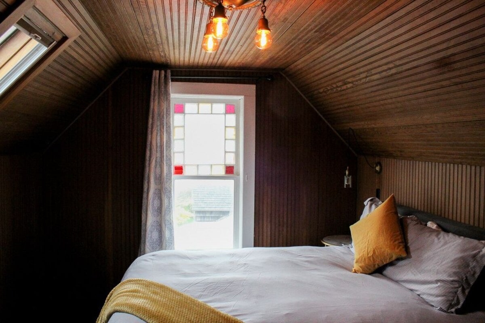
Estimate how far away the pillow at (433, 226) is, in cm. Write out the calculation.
Edges: (426, 223), (442, 230)
Physical size ~ 11.5 cm
Apparent size = sqrt((442 - 426)**2 + (230 - 223)**2) = 17 px
Focal length ~ 340 px
Depth = focal length * physical size / apparent size = 340 * 11.5 / 17 = 230.0 cm
